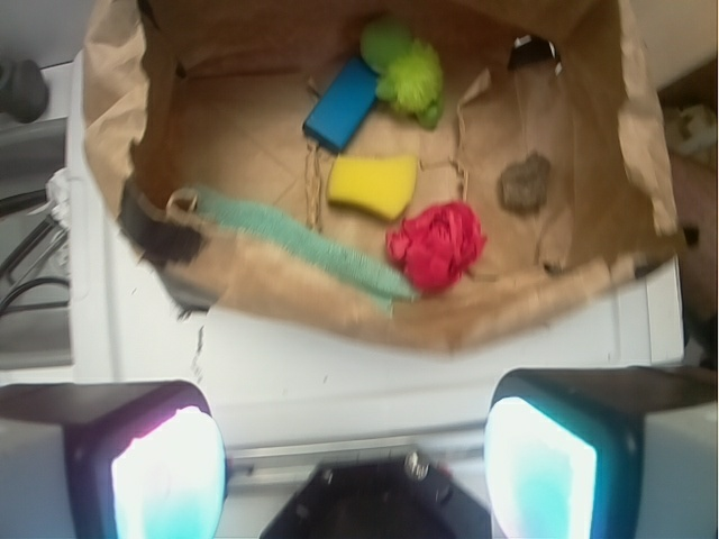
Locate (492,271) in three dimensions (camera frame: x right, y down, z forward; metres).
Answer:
(0.103, -0.002, 0.251)

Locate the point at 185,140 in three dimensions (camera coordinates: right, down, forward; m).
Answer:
(-0.106, -0.092, 0.249)

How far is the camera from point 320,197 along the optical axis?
253 mm

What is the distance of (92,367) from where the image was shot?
25.3 centimetres

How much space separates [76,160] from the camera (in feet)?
0.868

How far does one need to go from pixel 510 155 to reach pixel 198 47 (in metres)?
0.223

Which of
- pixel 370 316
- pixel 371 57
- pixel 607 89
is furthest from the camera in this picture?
pixel 371 57

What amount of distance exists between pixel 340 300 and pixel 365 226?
132 mm

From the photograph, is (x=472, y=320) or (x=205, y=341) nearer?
(x=472, y=320)

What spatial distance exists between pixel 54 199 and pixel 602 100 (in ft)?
1.233

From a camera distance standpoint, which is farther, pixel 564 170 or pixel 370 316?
pixel 564 170

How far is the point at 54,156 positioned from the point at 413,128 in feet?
0.932

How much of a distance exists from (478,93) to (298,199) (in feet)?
0.455

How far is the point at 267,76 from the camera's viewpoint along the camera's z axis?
0.259 m

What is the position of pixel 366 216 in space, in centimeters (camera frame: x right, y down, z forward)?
(1.7, -4.0, 25.2)

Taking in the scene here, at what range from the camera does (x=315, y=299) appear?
0.128 metres

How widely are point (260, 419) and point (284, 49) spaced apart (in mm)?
254

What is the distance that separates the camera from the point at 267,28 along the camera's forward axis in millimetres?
229

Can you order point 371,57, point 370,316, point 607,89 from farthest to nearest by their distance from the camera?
point 371,57 > point 607,89 > point 370,316

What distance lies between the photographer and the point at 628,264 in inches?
5.34

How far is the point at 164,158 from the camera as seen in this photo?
240 mm

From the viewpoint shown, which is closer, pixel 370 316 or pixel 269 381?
pixel 370 316

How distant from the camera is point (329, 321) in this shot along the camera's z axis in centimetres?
13.2
